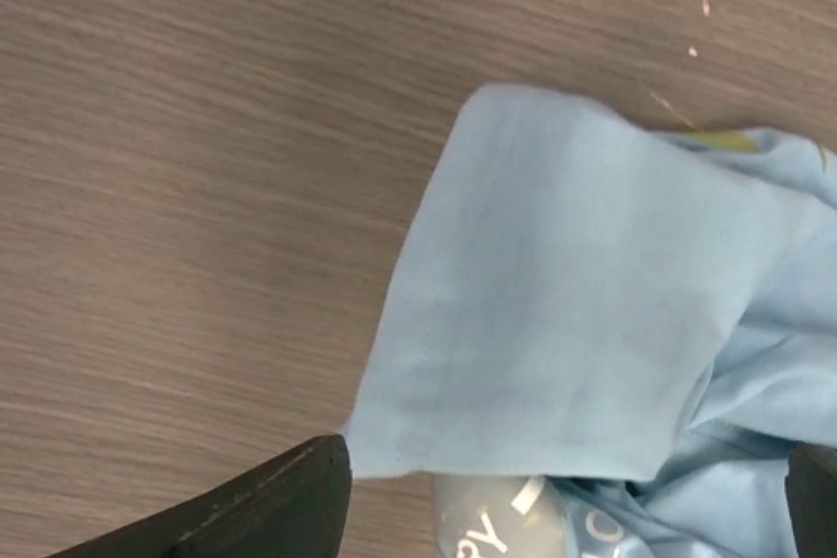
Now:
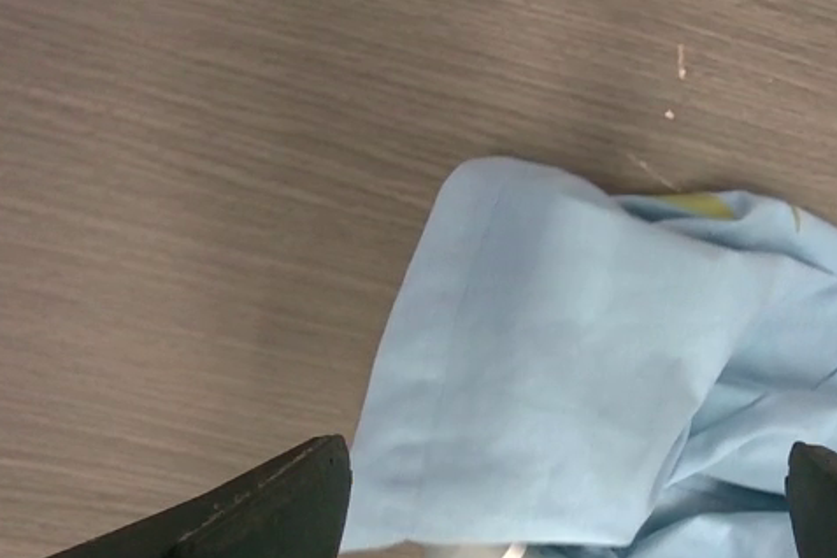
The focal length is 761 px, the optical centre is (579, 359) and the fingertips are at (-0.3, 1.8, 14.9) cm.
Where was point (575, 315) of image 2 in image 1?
[597, 238]
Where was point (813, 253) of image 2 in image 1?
out of view
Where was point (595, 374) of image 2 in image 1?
[618, 298]
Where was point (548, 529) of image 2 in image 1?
[569, 459]
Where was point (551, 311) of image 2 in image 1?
[573, 232]
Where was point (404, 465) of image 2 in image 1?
[419, 389]
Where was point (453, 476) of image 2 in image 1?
[470, 400]
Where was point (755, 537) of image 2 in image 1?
[779, 485]
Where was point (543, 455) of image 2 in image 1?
[564, 380]
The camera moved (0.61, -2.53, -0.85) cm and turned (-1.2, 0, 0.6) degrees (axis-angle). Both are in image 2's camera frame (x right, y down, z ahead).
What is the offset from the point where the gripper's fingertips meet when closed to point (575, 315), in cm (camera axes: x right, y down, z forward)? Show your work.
Match in image 1: (597, 238)
Lens distortion: small
Without the rotation = (597, 238) rotated by (1.2, 0, -0.6) degrees = (596, 221)
Parallax in y = 221 - 315 = -94 px
Pixels from centre = 221 - 359 = -138 px
Depth = (focal length * move down - pixels from centre * move ahead) / parallax = (761 * (-2.53) - (-138) * (-0.85)) / (-94) = (-1925.33 - 117.3) / (-94) = -2042.63 / (-94) = 21.7 cm
Right of the camera = (x - centre x) * depth / focal length = (575 - 579) * 21.7 / 761 = -0.1 cm
Down from the camera = (y - centre y) * depth / focal length = (315 - 359) * 21.7 / 761 = -1.3 cm
Offset = (right, down, depth) - fingertips = (-0.1, -1.3, 21.7) - (-0.3, 1.8, 14.9) = (0.2, -3.1, 6.8) cm
Between the fingers? no
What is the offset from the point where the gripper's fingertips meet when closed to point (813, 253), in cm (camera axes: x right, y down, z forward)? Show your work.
Match in image 1: out of view, so can't triangulate
Estimated depth ≈ 27.2 cm
Right of the camera = (x - centre x) * depth / focal length = (813 - 579) * 27.2 / 761 = 8.4 cm
Down from the camera = (y - centre y) * depth / focal length = (253 - 359) * 27.2 / 761 = -3.8 cm
Offset = (right, down, depth) - fingertips = (8.4, -3.8, 27.2) - (-0.3, 1.8, 14.9) = (8.7, -5.6, 12.3) cm
Between the fingers? no
